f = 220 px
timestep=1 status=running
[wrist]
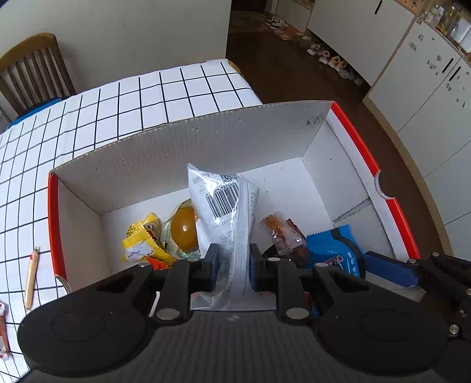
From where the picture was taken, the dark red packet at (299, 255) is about 18.4 cm away.
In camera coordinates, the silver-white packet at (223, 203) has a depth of 14.1 cm.
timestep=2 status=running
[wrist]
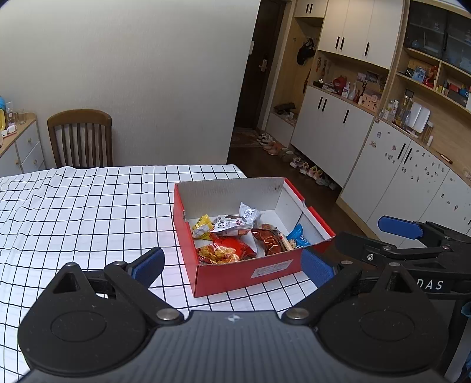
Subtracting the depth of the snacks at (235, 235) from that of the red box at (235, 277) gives -7.3 cm.
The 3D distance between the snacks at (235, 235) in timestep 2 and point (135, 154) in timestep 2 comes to 106.1 cm.
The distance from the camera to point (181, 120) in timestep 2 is 121.6 cm.
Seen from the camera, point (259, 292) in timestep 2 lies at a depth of 37.9 cm.
